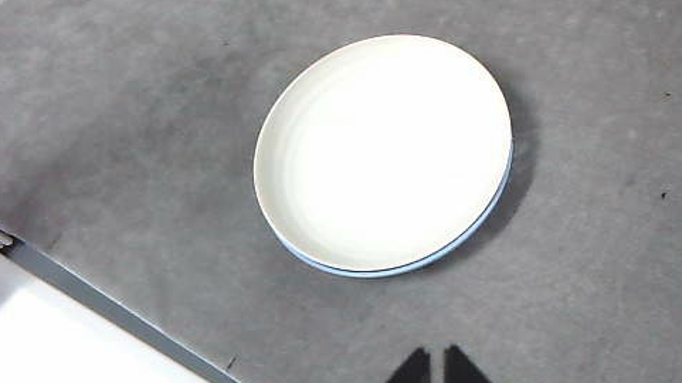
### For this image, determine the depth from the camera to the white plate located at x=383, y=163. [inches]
The range from the camera to the white plate located at x=383, y=163 is 19.8 in.

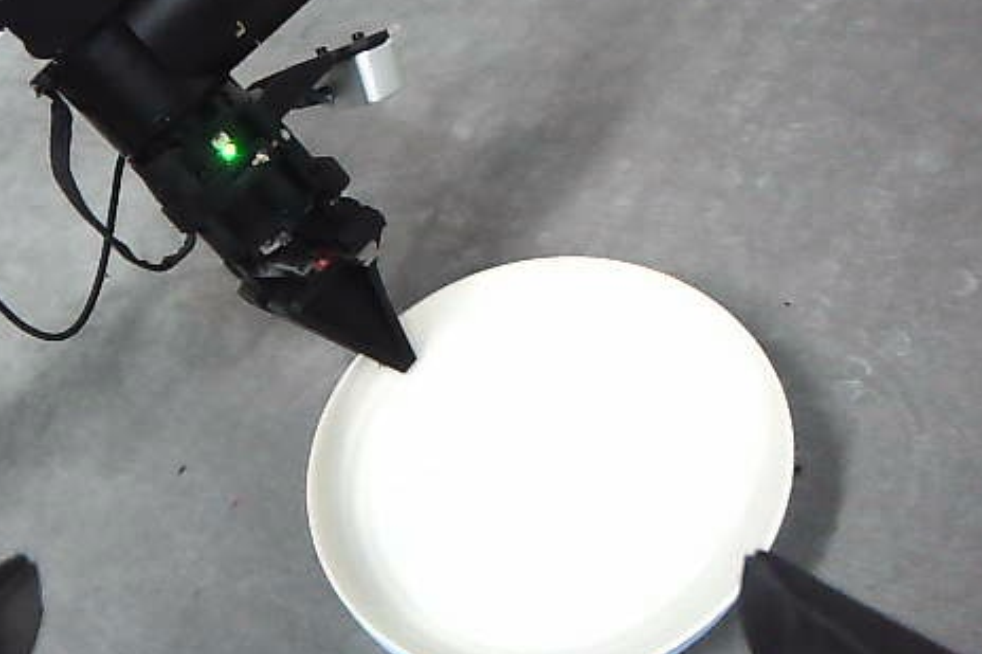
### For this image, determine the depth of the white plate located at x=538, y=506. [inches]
The range from the camera to the white plate located at x=538, y=506 is 16.4 in.

